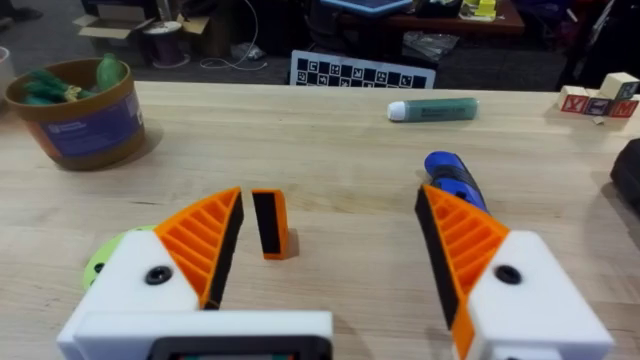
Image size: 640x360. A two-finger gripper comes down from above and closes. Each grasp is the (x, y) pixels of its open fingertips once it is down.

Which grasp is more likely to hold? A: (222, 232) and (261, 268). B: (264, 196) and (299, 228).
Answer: B

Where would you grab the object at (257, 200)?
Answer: [[246, 216], [297, 210]]

